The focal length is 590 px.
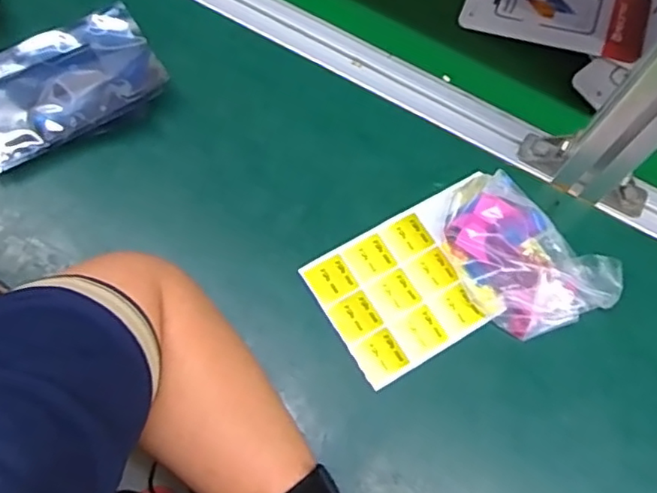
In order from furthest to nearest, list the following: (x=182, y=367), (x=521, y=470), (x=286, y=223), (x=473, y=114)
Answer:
(x=473, y=114) → (x=286, y=223) → (x=521, y=470) → (x=182, y=367)

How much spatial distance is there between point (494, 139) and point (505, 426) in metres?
0.234

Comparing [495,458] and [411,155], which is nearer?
[495,458]

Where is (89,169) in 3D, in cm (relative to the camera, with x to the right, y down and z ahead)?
(-18.2, -5.9, 44.9)

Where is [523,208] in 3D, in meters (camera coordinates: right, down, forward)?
(0.149, -0.029, 0.457)

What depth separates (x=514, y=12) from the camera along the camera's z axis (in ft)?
1.780

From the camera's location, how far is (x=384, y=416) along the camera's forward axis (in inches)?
15.91

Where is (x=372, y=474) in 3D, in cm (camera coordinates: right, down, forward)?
(2.9, 15.0, 39.0)

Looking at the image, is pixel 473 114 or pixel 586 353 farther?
pixel 473 114

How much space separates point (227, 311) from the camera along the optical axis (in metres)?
0.422

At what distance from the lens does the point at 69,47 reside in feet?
1.555

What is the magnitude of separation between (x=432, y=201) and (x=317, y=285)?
0.115 metres

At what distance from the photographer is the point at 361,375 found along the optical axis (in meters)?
0.412

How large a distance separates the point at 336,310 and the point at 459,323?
0.296 feet

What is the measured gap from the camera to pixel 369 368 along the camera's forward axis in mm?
414

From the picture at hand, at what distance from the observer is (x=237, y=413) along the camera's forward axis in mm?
343

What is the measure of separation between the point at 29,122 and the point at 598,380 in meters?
0.461

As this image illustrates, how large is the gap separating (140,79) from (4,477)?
1.131ft

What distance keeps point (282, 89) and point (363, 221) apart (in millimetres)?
136

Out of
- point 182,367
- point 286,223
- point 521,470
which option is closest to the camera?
point 182,367

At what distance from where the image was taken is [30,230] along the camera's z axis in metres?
0.430

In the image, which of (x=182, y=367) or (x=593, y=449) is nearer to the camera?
(x=182, y=367)

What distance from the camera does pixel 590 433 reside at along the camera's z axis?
41.5 cm
